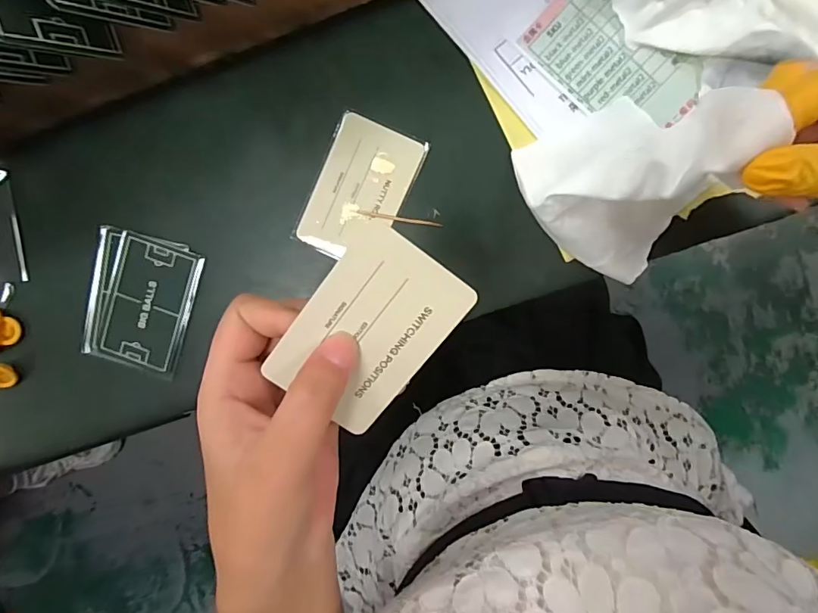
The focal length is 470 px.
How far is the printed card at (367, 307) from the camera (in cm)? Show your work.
Edges: (440, 263), (333, 420)
Actual size ≈ 7.9 cm
Apparent size = √((440 − 333)² + (420 − 263)²) = 190 px
Depth = focal length × actual size ÷ apparent size = 470 × 7.9 ÷ 190 = 19.5 cm
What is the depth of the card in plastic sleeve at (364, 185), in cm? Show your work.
Edges: (387, 128), (332, 258)
Actual size ≈ 8.9 cm
Apparent size = √((387 − 332)² + (258 − 128)²) = 141 px
Depth = focal length × actual size ÷ apparent size = 470 × 8.9 ÷ 141 = 29.7 cm
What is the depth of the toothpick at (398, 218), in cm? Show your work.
Edges: (357, 213), (443, 226)
Actual size ≈ 5.4 cm
Apparent size = √((443 − 357)² + (226 − 213)²) = 87 px
Depth = focal length × actual size ÷ apparent size = 470 × 5.4 ÷ 87 = 29.2 cm
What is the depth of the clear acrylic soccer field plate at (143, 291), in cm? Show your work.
Edges: (154, 237), (122, 364)
Actual size ≈ 8.7 cm
Apparent size = √((154 − 122)² + (364 − 237)²) = 131 px
Depth = focal length × actual size ÷ apparent size = 470 × 8.7 ÷ 131 = 31.2 cm
